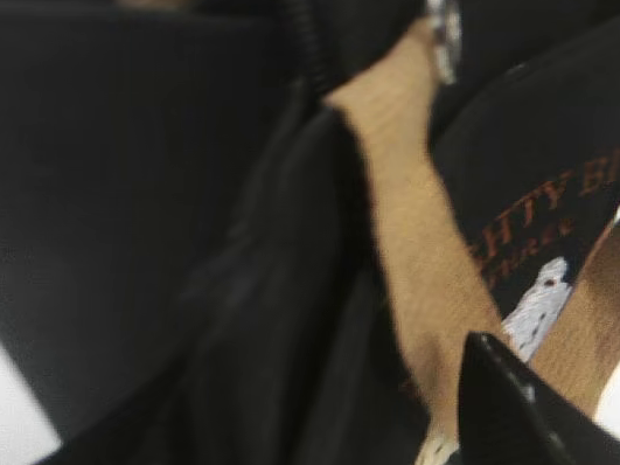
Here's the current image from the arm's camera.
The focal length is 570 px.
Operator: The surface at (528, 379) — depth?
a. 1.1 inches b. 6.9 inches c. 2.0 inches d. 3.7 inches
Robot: d
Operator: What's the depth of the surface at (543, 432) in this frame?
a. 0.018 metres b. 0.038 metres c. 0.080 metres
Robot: c
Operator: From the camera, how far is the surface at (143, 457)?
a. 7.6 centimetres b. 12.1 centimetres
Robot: a
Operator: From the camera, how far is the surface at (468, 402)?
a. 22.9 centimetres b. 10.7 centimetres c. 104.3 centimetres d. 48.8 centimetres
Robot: b
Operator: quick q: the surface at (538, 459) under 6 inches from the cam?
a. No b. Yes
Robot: b
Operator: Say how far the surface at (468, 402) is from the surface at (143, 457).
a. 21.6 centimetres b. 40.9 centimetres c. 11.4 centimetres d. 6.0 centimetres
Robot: d
